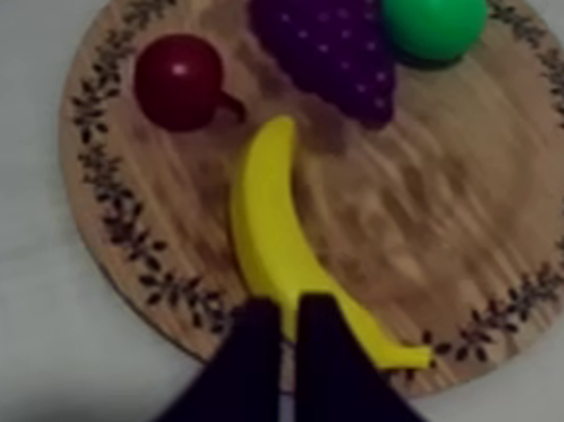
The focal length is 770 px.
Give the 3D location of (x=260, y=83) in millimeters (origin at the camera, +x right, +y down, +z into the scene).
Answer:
(-12, -71, 421)

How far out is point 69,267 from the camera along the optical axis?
0.369m

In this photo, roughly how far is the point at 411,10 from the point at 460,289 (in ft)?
0.501

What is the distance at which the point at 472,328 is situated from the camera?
0.368 metres

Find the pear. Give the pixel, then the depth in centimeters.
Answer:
(433, 6), 39.9 centimeters

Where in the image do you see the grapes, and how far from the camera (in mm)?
[325,26], 389 mm

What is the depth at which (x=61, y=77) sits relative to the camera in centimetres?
40.9

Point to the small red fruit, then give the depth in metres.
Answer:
[175, 81], 0.376 metres

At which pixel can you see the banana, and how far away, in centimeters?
(272, 230), 34.6 centimeters

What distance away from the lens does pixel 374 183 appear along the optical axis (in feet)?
1.323

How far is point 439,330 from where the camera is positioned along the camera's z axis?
36.7 centimetres

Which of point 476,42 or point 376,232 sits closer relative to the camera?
point 376,232

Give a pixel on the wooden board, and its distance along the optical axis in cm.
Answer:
(504, 201), 40.4 cm

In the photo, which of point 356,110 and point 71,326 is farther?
point 356,110

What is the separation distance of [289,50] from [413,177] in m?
0.096

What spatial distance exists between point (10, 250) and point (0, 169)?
46 millimetres

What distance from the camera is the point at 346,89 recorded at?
398mm

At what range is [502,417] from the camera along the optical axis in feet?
1.183

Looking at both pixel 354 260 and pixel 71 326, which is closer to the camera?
pixel 71 326

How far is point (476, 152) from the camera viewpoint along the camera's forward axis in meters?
0.417

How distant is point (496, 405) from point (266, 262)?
13.8cm

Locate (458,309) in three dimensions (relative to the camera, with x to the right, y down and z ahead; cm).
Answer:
(8.8, 4.9, 37.3)
